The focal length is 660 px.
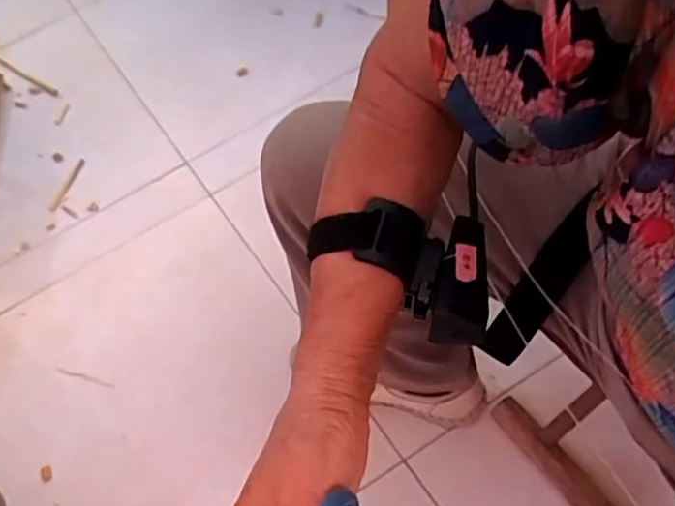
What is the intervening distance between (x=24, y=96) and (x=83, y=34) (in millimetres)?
169

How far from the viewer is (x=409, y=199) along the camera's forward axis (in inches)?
14.10

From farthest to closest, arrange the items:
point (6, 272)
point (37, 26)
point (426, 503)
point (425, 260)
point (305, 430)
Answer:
point (37, 26) > point (6, 272) > point (426, 503) > point (425, 260) > point (305, 430)

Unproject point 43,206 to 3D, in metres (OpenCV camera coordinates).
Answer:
(-0.472, -0.074, 1.011)

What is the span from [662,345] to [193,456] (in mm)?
613

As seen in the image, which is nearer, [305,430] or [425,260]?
[305,430]

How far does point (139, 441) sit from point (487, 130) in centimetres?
64.8

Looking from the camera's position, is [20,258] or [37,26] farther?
[37,26]

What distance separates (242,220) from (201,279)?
10.9cm

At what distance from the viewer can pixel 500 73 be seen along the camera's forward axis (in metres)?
0.297

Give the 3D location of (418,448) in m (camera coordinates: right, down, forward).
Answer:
(0.092, 0.230, 0.765)

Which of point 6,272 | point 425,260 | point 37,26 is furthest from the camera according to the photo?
point 37,26

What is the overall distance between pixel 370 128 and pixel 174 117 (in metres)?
0.774

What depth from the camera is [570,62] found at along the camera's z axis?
25.7 centimetres

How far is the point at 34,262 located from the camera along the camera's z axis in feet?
3.109

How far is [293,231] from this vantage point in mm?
532

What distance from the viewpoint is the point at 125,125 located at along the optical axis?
1.069 metres

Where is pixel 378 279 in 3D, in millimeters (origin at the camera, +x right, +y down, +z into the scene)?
(19, 14, 333)

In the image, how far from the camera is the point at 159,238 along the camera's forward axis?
0.939 m

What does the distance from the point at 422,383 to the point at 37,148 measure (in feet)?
2.382

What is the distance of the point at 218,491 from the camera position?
77.1cm

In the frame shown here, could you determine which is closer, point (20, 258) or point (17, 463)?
point (17, 463)

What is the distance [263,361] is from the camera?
83.5 centimetres
